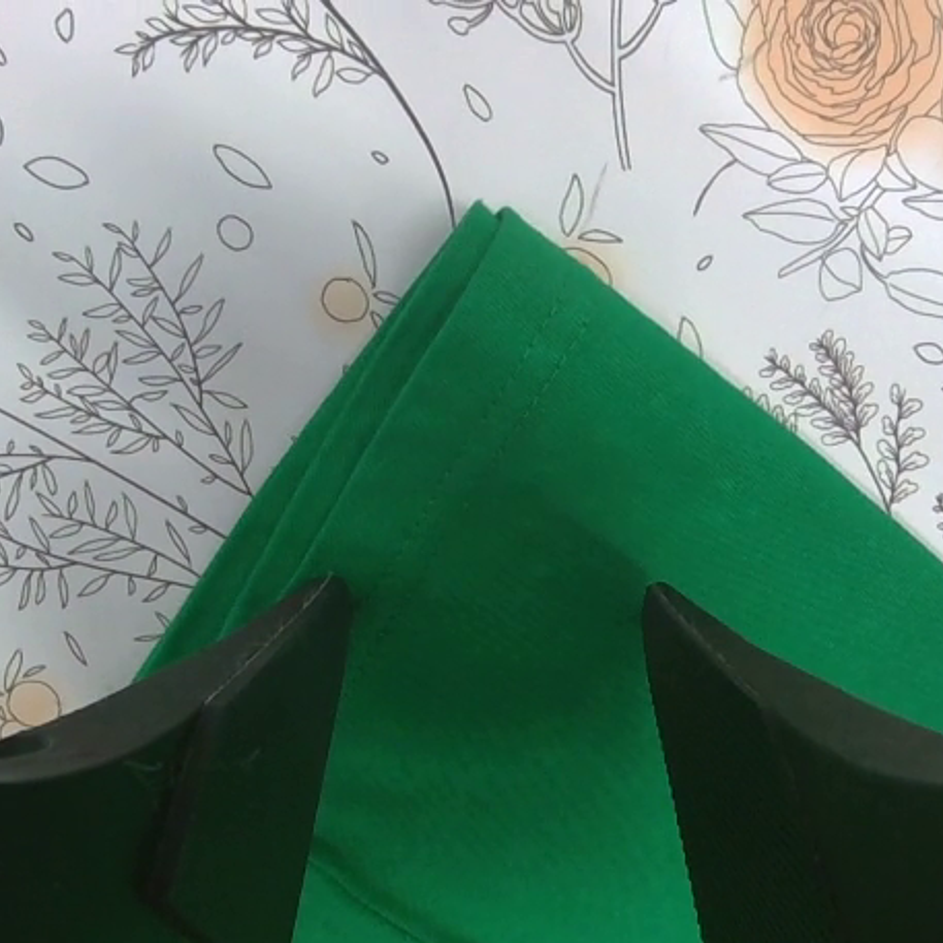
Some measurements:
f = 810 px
Query: Is the green fabric at (523, 459) still farther away than 1 centimetre along the line the tool tip is pointing? True or false?
Result: true
Query: Is the green fabric at (523, 459) on the gripper's line, within 3.9 centimetres? True or false?
Result: true
